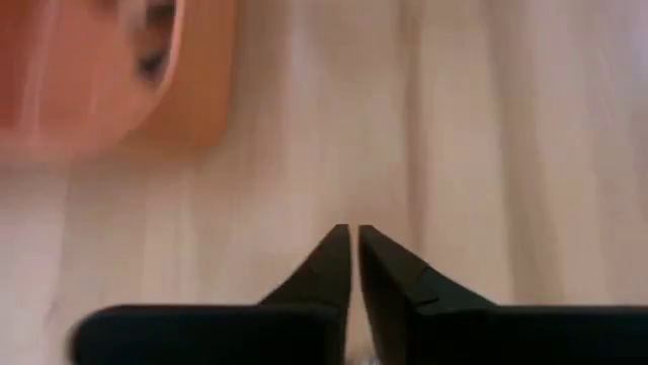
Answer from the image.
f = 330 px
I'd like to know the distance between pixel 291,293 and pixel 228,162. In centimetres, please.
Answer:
12.2 cm
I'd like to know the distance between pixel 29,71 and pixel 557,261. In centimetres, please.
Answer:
30.3 cm
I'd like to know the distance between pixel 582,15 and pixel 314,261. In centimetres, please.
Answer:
19.6 cm
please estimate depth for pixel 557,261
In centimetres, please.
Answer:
15.8 cm
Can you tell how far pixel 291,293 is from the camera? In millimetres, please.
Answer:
63 mm
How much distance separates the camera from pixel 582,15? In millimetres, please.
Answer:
170 mm
